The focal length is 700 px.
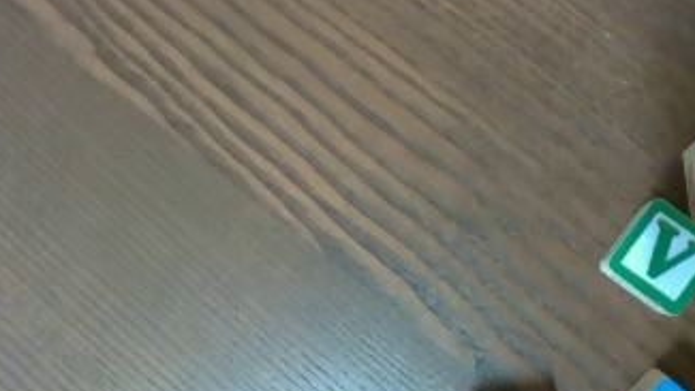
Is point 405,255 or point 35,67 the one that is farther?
point 35,67

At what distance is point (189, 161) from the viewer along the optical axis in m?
0.30

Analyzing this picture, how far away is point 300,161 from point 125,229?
0.08 metres

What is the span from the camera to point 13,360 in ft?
1.02

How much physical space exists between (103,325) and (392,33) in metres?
0.17

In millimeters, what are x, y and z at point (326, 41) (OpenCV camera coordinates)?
(-7, -61, 293)

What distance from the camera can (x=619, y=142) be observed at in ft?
0.84

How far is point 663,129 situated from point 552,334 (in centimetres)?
9.0

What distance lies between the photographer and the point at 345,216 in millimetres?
282

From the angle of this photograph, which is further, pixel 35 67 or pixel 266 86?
pixel 35 67

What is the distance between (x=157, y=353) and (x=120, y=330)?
1.8 cm

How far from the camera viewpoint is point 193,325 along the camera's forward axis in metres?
0.29

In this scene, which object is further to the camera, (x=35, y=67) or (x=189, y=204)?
(x=35, y=67)

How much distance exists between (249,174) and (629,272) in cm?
15.5

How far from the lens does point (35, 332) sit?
0.31m

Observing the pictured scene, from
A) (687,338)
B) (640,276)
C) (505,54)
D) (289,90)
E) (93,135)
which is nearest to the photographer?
(640,276)

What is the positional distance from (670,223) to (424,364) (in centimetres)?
10.8

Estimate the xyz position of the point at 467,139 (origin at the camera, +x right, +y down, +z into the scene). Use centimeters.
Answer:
(4.8, -2.2, 27.3)

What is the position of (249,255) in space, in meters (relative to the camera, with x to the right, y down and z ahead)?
(-0.038, 0.025, 0.291)

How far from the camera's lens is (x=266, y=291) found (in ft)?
0.94

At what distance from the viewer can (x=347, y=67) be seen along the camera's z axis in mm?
289

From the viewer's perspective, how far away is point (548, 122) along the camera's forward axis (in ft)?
0.87

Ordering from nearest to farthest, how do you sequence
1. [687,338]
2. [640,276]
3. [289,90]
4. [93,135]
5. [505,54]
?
[640,276], [687,338], [505,54], [289,90], [93,135]
